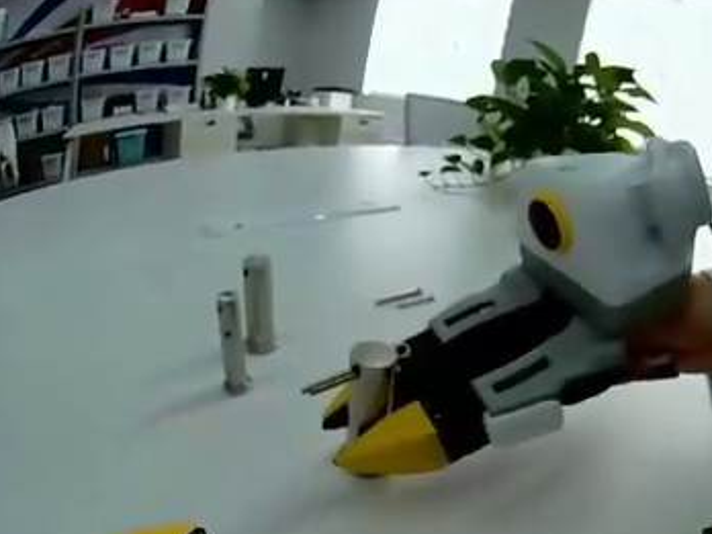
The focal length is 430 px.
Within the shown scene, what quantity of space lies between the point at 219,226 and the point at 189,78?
200.95 inches

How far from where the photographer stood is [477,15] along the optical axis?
3006 mm

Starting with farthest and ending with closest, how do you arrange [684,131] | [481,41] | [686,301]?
[481,41] → [684,131] → [686,301]

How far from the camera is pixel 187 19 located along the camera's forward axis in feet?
14.060

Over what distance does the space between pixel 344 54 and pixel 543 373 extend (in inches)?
199.44

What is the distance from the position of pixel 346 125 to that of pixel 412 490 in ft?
10.802

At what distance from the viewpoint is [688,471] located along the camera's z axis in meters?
0.191

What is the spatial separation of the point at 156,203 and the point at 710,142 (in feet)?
8.172

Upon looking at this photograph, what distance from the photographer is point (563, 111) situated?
2.575ft

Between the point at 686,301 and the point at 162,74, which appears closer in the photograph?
the point at 686,301

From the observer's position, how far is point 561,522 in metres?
0.169

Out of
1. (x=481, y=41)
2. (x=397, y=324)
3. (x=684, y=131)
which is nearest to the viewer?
(x=397, y=324)

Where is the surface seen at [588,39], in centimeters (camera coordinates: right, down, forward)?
(135.7, -153.8, 220.7)

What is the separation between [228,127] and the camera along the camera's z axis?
2804 mm

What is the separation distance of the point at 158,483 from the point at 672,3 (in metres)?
2.934

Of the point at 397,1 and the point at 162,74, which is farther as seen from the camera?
the point at 162,74

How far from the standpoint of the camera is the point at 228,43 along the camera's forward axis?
4.794 metres

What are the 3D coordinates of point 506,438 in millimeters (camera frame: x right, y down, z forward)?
(59, 69, 155)

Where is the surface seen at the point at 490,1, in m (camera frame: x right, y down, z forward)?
(0.916, -2.186, 2.880)

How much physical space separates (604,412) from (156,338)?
333 mm

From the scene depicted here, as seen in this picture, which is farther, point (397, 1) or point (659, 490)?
point (397, 1)

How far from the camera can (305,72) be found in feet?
17.334

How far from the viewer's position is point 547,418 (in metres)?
0.153
